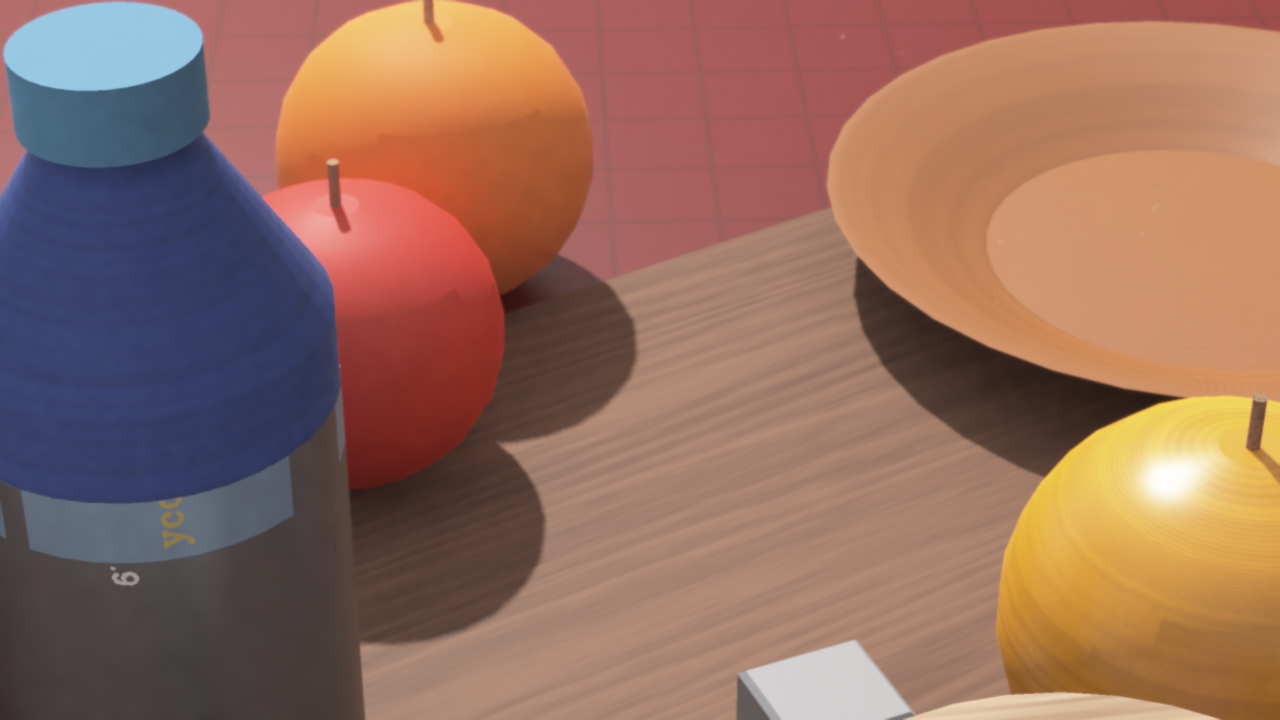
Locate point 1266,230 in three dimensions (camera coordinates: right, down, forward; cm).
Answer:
(15.4, -3.2, 66.8)

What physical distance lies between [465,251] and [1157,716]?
0.28m

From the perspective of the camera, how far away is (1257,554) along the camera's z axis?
17.72 inches

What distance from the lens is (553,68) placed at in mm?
624

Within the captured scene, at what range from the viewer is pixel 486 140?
604mm

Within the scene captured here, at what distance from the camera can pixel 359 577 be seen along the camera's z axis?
55.9 cm

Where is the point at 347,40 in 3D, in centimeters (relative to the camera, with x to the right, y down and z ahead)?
(-6.7, -7.3, 62.0)

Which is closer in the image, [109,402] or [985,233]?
[109,402]

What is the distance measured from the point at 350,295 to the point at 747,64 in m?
0.23

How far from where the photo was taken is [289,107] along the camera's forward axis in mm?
623

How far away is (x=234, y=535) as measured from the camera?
0.43 m

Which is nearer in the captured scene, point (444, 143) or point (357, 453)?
point (357, 453)

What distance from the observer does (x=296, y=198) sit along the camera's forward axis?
22.28 inches

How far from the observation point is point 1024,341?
60.4cm

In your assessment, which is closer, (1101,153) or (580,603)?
(580,603)

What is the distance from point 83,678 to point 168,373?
0.06 meters

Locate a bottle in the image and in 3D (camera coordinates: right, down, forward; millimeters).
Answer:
[161, 403], at (-73, 7, 415)

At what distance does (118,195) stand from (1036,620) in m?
0.17
